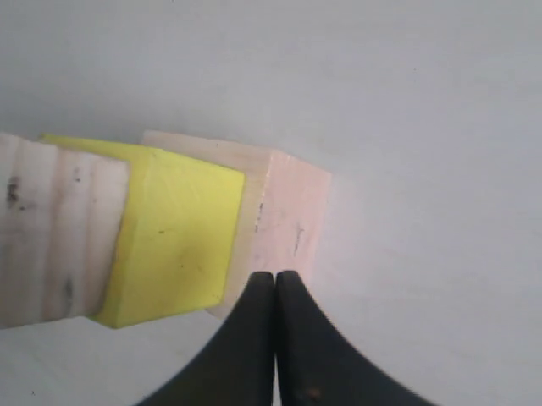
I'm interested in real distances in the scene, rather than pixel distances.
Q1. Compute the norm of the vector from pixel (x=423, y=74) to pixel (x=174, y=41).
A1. Approximately 19.2 cm.

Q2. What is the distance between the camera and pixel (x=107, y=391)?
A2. Its depth is about 31.4 cm.

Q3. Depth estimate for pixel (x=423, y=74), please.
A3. 23.8 cm.

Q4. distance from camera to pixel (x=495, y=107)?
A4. Its depth is about 21.9 cm.

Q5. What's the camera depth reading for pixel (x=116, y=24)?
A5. Looks like 36.3 cm.

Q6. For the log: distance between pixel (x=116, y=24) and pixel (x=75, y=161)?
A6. Around 28.9 cm, point to point.

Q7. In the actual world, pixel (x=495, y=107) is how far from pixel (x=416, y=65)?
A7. It's about 4.9 cm.

